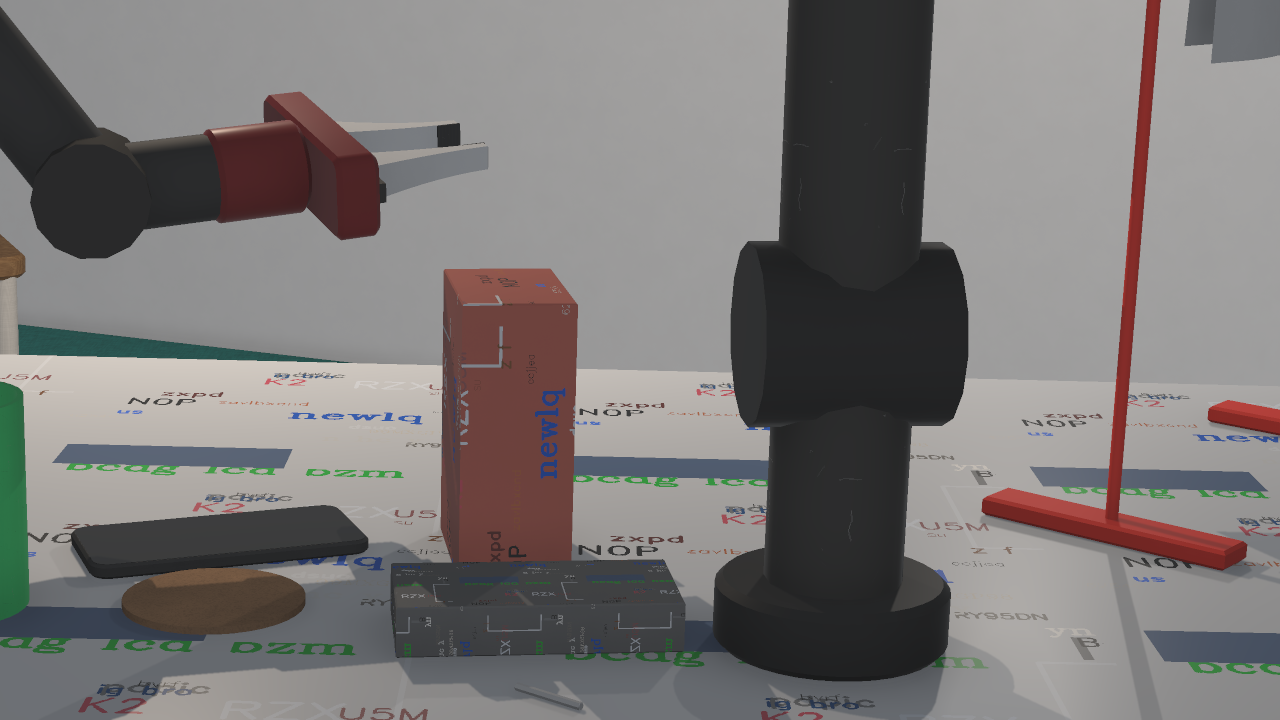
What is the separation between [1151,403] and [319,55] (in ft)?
9.398

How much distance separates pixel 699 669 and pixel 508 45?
3.156m

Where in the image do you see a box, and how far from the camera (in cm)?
(535, 608), 114.2 cm

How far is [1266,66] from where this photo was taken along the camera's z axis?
3.763 meters

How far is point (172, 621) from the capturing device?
1.168 meters

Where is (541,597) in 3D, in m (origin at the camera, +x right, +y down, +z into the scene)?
(-0.050, 0.120, 1.154)

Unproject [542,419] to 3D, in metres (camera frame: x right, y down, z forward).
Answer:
(-0.053, 0.032, 1.238)

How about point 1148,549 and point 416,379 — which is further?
point 416,379

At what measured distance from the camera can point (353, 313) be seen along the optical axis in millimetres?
4413

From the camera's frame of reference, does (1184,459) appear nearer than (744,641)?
No

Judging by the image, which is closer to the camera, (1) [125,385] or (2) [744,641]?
(2) [744,641]

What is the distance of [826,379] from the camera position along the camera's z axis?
110.2cm

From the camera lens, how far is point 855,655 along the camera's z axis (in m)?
1.119

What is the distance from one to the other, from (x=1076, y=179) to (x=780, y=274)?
2895mm

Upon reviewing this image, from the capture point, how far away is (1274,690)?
3.717 ft

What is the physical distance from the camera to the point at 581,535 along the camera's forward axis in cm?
134.4

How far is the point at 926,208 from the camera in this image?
400.0cm

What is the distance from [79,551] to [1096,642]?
0.556m
